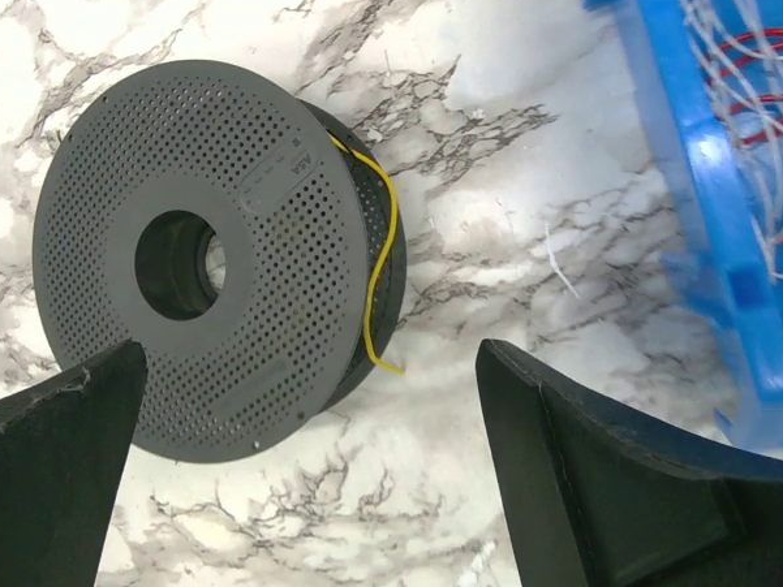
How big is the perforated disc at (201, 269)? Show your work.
Actual size ≈ 19.5 cm
Endpoints: (201, 61), (201, 461)
Size in pixels = 461 − 61 = 400 px
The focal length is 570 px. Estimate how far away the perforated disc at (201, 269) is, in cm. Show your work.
Distance = focal length × actual size / size in pixels = 570 × 19.5 / 400 = 27.8 cm
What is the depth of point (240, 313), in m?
0.267
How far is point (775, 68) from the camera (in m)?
0.229
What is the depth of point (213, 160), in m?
0.268
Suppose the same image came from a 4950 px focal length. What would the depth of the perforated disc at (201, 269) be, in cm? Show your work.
Distance = focal length × actual size / size in pixels = 4950 × 19.5 / 400 = 241.3 cm
